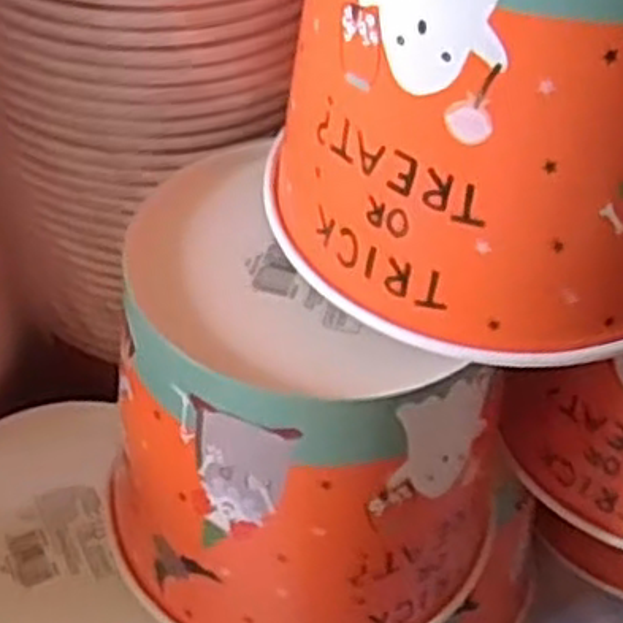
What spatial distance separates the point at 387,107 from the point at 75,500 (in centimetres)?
24.6

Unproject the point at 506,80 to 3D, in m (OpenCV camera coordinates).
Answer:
(0.049, -0.058, 0.254)

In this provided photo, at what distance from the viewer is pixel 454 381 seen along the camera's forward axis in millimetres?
308

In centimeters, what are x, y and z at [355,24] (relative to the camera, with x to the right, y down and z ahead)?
(1.2, -7.7, 27.2)

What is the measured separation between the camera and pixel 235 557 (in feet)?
1.136

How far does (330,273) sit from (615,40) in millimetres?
116

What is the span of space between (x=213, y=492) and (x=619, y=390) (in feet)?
0.530

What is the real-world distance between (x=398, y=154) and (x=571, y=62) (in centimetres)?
5.5

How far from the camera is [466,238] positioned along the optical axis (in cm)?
28.5

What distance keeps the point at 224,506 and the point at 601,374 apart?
156 mm

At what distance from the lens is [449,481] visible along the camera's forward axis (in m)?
0.338

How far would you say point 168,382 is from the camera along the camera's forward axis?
318 mm

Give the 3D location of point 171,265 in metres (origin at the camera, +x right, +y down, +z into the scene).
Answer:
(-0.046, -0.015, 0.339)

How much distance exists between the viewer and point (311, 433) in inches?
11.95

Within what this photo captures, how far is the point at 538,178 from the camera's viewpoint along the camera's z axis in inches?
10.57

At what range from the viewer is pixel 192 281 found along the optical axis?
1.105ft

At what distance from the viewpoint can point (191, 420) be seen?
31.9 cm

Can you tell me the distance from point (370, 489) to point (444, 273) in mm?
75
